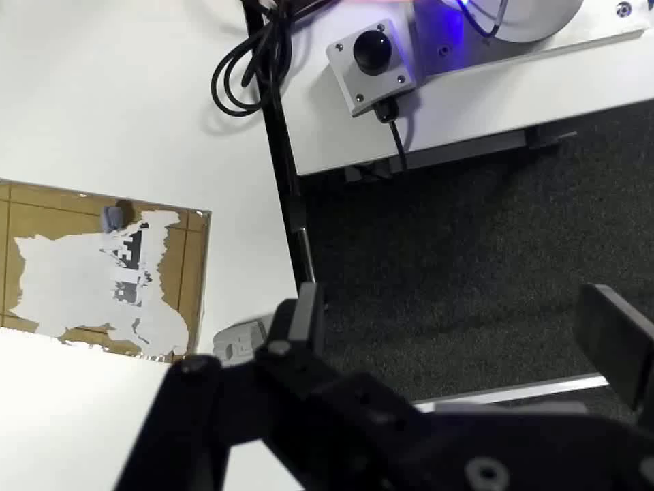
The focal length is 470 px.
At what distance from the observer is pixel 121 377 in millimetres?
660

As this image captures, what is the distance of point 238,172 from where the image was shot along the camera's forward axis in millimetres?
606

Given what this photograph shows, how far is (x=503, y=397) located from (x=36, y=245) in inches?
40.20

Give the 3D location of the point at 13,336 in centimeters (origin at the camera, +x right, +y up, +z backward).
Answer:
(-42.9, -12.5, -67.4)

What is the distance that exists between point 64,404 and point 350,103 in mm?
567

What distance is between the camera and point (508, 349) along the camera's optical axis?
1.322 meters

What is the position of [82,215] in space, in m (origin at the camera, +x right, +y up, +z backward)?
(-0.320, 0.039, -0.638)

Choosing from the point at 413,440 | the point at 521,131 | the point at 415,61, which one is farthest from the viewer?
the point at 521,131

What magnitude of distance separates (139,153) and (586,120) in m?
1.135

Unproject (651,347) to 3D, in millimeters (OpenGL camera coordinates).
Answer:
(83, -26, -113)

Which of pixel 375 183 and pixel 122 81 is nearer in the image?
pixel 122 81

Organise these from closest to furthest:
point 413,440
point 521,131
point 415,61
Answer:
point 413,440 → point 415,61 → point 521,131

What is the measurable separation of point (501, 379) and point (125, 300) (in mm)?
1093

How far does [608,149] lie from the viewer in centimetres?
122.0

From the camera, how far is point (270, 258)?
613 mm

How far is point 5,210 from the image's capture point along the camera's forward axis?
65.4 cm

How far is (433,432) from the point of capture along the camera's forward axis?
0.081 m

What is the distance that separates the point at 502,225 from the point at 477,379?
45.9cm

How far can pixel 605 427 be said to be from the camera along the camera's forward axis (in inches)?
3.09

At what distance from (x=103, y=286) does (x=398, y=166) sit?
2.542 feet

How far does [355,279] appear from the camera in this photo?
1358mm

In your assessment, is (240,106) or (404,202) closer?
(240,106)

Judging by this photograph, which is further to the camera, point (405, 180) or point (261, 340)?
point (405, 180)
